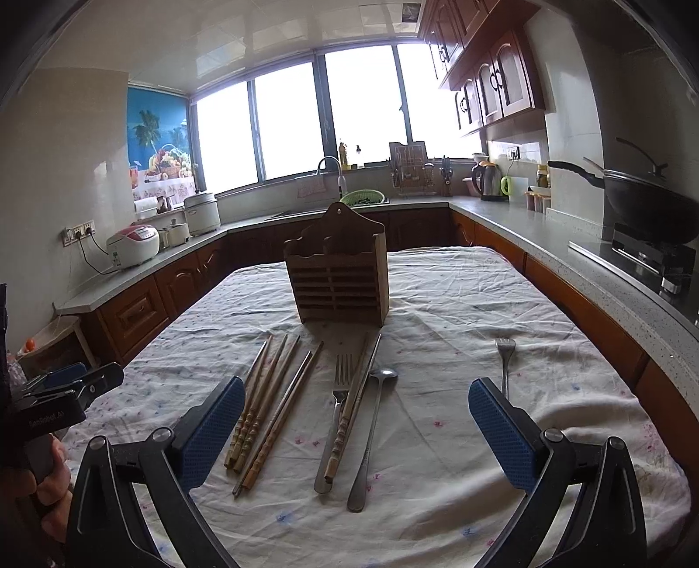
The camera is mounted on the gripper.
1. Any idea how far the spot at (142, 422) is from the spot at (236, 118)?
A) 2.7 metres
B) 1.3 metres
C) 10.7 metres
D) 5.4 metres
A
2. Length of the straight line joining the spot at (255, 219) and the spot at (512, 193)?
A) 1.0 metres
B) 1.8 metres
B
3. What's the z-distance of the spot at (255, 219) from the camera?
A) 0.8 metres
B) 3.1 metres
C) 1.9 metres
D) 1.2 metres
C
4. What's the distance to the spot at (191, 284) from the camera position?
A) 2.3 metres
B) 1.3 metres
B
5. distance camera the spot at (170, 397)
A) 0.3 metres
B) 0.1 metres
A
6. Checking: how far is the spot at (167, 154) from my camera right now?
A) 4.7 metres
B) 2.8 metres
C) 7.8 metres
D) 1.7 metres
D
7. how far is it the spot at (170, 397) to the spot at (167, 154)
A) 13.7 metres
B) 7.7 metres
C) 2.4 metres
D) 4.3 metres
C
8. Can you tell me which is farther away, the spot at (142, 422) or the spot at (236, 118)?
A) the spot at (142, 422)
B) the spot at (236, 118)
B
